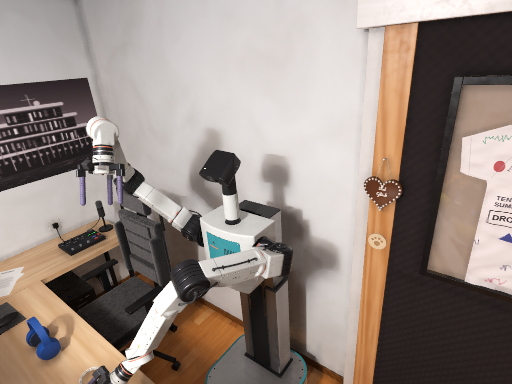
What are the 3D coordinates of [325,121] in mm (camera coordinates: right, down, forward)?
(315, -320, 1396)

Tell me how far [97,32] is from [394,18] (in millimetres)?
2058

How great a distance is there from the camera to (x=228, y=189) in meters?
1.24

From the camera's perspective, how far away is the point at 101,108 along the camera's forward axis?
8.205 feet

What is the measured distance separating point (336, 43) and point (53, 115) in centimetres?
205.4

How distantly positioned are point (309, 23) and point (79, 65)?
187.6 cm

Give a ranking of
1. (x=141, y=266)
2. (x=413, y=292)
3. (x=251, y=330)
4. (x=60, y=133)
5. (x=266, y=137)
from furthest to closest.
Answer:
(x=60, y=133) > (x=141, y=266) > (x=251, y=330) > (x=266, y=137) > (x=413, y=292)

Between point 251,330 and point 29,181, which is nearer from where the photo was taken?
point 251,330

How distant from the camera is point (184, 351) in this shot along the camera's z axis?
2.24m

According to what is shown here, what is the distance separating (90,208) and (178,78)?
1.43 metres

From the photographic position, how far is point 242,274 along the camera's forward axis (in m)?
1.07

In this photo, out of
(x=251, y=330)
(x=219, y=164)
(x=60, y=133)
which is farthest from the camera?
(x=60, y=133)

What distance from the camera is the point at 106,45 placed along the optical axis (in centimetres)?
219.1

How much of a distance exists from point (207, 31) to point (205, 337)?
2086mm

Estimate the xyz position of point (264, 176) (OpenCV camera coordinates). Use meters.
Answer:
(0.048, -0.087, 1.734)

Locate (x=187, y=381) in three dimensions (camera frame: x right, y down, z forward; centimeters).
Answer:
(-45.2, 125.0, 202.8)

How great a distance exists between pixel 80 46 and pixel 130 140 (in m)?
0.76

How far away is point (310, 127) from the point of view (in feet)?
4.76

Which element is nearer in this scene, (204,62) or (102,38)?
(204,62)

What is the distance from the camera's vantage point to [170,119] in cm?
205.5

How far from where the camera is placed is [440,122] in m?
1.08

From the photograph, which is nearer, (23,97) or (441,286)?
(441,286)

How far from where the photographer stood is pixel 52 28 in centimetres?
213.2
